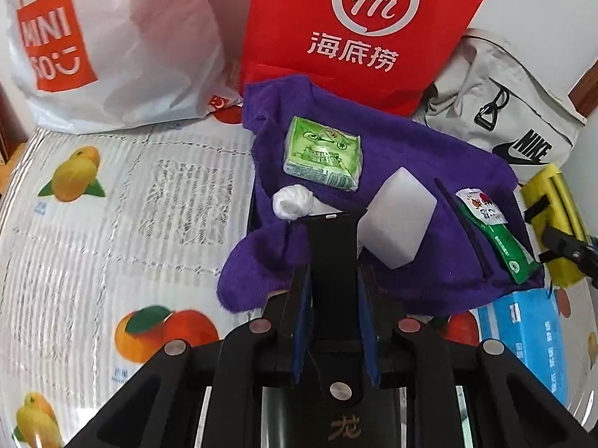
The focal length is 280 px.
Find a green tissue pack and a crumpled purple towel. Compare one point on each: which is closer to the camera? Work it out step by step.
Green tissue pack: pixel (324, 155), depth ≈ 24.6 cm
Crumpled purple towel: pixel (428, 168), depth ≈ 33.5 cm
Depths: 24.6 < 33.5
Closer: green tissue pack
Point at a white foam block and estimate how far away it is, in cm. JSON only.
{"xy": [401, 223], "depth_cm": 22.1}
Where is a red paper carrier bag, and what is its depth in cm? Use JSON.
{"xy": [365, 0], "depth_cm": 21.0}
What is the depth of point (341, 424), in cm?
11.4
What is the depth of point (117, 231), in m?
0.18
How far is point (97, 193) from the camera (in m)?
0.18
